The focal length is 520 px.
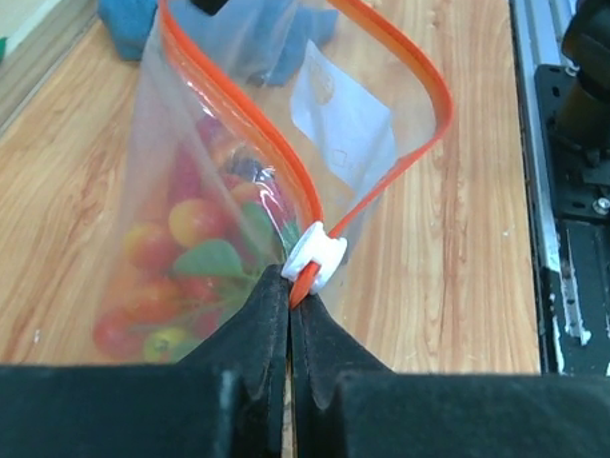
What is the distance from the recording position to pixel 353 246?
0.400 m

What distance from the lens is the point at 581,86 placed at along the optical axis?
43.3 cm

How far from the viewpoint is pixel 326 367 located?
0.267 ft

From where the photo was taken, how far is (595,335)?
0.377 m

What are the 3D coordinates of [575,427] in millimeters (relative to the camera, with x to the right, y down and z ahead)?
(17, 12, 33)

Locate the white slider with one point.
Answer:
(313, 254)

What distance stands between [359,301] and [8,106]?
37.2 centimetres

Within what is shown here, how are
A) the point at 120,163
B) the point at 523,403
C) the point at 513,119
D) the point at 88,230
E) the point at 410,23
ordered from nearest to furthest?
the point at 523,403
the point at 88,230
the point at 120,163
the point at 513,119
the point at 410,23

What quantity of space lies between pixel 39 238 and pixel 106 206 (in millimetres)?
58

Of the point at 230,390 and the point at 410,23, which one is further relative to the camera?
the point at 410,23

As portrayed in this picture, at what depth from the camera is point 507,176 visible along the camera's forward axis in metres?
0.464

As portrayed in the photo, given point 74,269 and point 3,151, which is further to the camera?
point 3,151

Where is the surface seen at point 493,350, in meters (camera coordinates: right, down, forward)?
(0.132, 0.085, 0.370)

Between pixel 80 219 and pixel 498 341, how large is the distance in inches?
13.30

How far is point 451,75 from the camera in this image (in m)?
0.545

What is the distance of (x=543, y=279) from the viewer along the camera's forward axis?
0.405 metres

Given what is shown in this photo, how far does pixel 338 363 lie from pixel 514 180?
0.424 metres

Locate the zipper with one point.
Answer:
(439, 92)

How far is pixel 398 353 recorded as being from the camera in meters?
0.367
